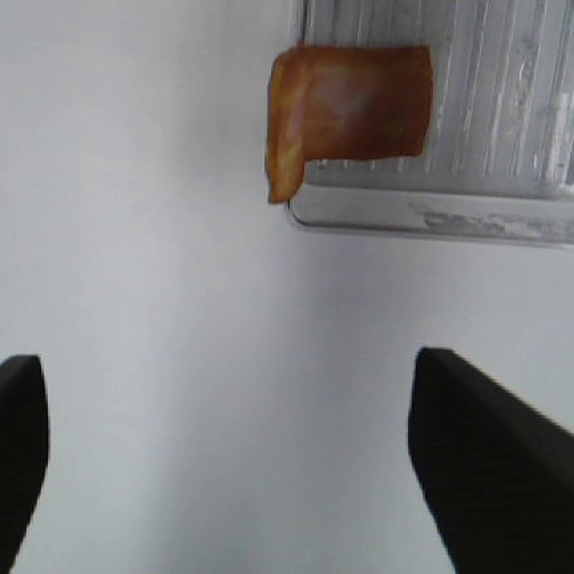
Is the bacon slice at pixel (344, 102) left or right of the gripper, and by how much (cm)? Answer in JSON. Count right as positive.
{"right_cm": 4.9}
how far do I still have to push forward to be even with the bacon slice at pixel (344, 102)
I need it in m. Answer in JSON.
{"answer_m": 0.156}
